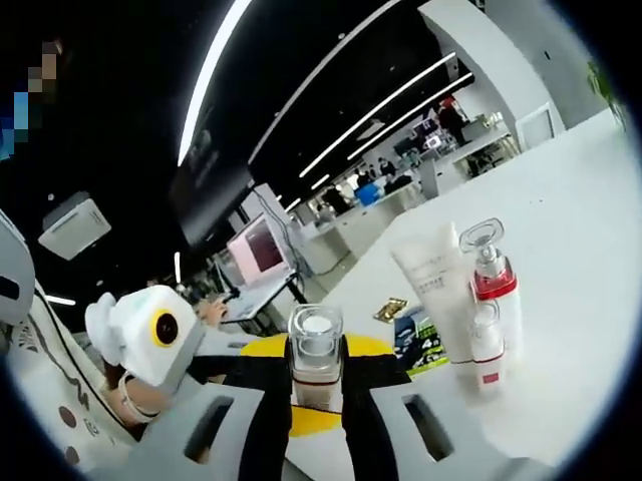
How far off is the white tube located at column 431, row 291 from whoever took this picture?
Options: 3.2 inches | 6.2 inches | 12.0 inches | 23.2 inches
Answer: 6.2 inches
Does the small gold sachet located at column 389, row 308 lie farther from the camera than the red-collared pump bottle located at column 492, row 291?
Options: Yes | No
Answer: Yes
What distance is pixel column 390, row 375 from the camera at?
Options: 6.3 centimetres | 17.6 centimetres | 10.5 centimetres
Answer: 6.3 centimetres
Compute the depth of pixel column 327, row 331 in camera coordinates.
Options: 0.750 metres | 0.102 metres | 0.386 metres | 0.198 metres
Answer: 0.102 metres
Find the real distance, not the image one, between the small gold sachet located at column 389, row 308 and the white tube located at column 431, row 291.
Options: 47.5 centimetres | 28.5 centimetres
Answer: 28.5 centimetres
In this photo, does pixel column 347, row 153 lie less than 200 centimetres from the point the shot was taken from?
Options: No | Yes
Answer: No
